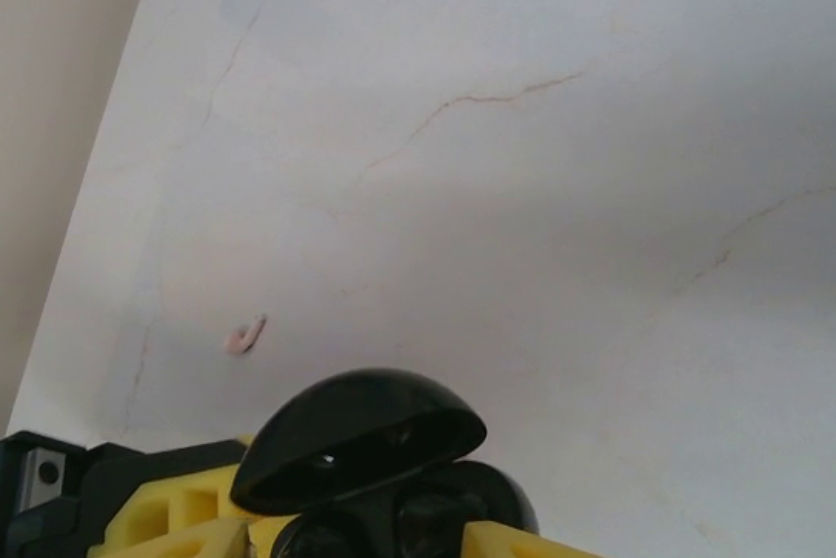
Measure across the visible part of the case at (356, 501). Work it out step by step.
True size ≈ 4.1 cm
Edge pixels: (274, 543), (484, 438)
Size in the image = √((484 − 274)² + (543 − 438)²) = 235 px
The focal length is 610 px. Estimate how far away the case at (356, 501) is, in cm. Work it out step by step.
Distance from the camera = focal length × true size / size in the image = 610 × 4.1 / 235 = 10.6 cm
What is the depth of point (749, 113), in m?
0.22
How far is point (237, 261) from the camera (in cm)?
40.2
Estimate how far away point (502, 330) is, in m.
0.27
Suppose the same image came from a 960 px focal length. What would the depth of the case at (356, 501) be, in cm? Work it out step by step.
Distance from the camera = focal length × true size / size in the image = 960 × 4.1 / 235 = 16.7 cm
